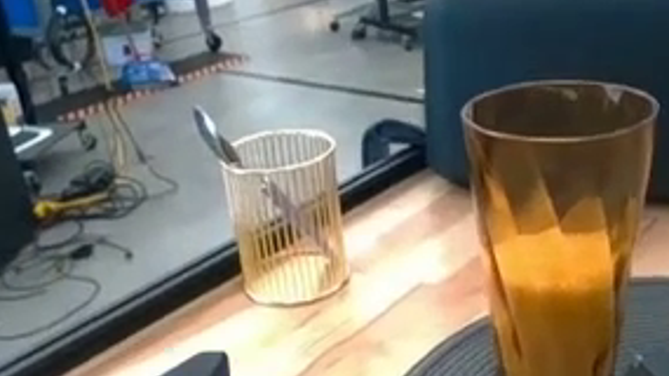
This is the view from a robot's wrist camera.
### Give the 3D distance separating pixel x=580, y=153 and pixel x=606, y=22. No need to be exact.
approx. 27 cm

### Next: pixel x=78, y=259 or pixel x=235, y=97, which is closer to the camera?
pixel x=78, y=259

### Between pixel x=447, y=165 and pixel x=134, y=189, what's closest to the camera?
pixel x=447, y=165

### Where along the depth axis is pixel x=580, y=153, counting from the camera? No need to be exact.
approx. 33 cm

